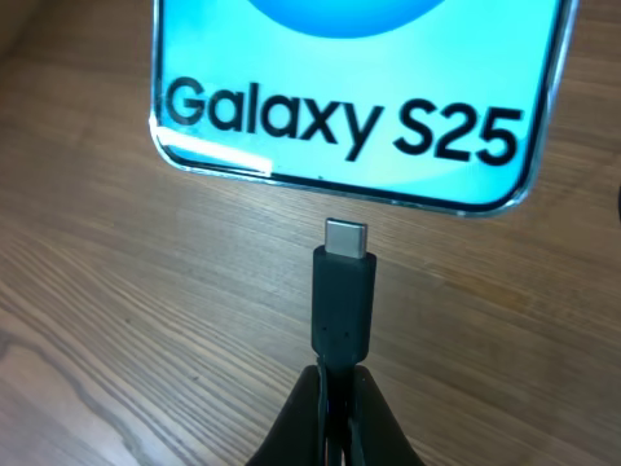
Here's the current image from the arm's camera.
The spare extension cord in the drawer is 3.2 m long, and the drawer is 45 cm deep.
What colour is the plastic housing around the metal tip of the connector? The plastic housing is black.
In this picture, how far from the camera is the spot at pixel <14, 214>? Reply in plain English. About 555 mm.
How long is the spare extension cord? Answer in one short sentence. The spare extension cord is 3.2 m long.
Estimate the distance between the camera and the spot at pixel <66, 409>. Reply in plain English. Maybe 431 mm.
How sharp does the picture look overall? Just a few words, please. Slightly soft and blurry
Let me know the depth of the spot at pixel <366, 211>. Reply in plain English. 394 mm or so.
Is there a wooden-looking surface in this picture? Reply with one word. Yes
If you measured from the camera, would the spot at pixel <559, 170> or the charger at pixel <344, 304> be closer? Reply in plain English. The charger at pixel <344, 304> is nearer the lens.
